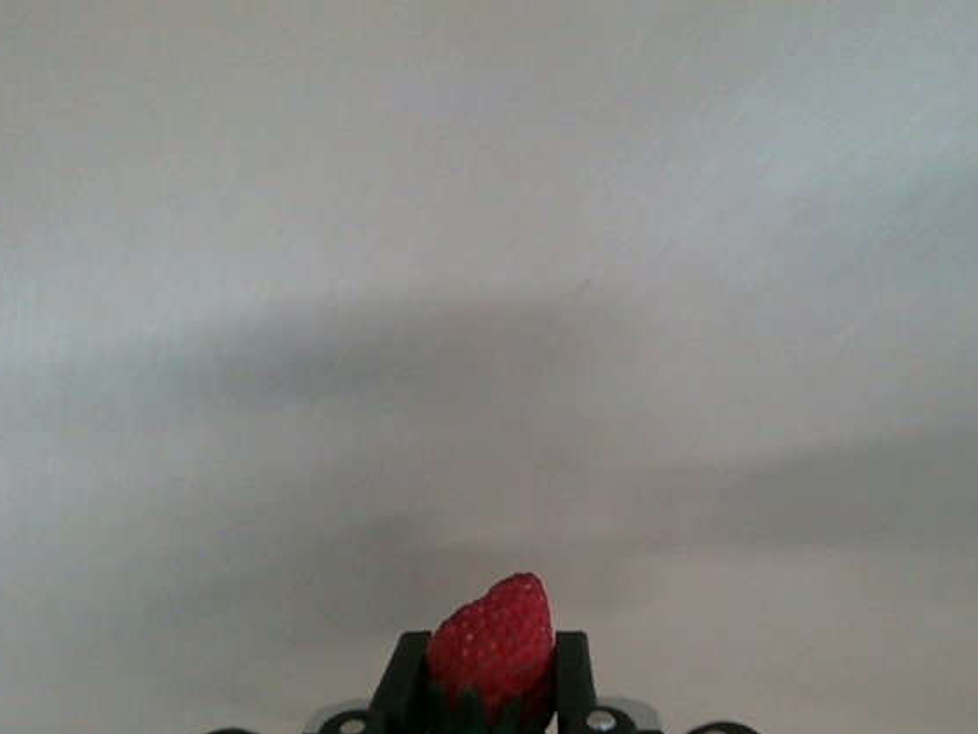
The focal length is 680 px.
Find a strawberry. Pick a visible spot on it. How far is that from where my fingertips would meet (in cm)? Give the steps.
Where the fingertips would meet: at (493, 666), depth ≈ 16.4 cm
Strawberry: at (489, 654), depth ≈ 13.6 cm
Forward = object depth - fingertip depth = 13.6 - 16.4 = -2.8 cm
Right of the fingertips ≈ 0.1 cm
Down from the fingertips ≈ -1.2 cm
Straight-line distance = √(forward² + right² + down²) = √((-2.8)² + 0.1² + (-1.2)²) = 3.0 cm
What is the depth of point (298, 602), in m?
0.261
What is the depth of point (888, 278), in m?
0.219
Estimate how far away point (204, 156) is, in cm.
22.7
